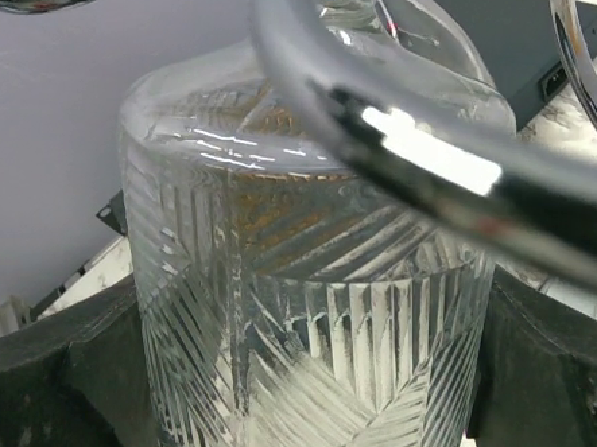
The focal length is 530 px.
The estimated distance from the surface at (33, 162) to the surface at (155, 100) is 57 cm.
The actual distance between the surface at (402, 232) and the surface at (223, 125) is close to 3 cm.
From where the picture was taken, the surface at (155, 100) is about 8 cm away.
The surface at (444, 238) appears at a camera distance of 7 cm.
In the depth comparison of the surface at (33, 162) and the surface at (139, 298), the closer one is the surface at (139, 298).
The direct distance between the surface at (139, 298) and the surface at (221, 436) works out to 3 cm.
The camera depth at the surface at (221, 436) is 9 cm.
